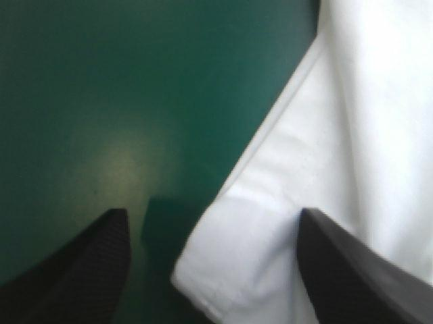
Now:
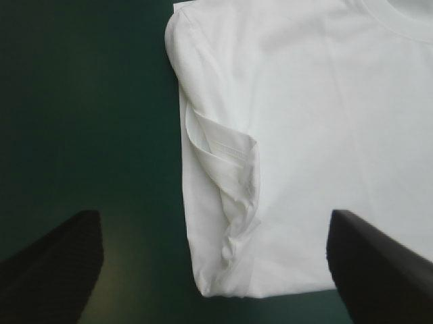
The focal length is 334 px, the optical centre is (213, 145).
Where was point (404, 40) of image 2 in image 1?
out of view
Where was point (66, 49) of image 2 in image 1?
out of view
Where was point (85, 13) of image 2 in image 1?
out of view
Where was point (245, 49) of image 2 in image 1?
out of view
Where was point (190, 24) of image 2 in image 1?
out of view
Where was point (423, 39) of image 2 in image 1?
out of view
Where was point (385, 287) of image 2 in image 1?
on the gripper
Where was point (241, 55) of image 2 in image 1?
out of view
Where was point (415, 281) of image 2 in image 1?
on the gripper
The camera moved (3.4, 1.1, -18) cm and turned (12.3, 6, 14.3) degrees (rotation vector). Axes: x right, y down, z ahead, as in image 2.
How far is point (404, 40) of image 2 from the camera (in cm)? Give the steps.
Same point in image 1: out of view, so can't triangulate
Depth: about 32.0 cm
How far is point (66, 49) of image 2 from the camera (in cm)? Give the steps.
Same point in image 1: out of view, so can't triangulate
Depth: about 34.6 cm
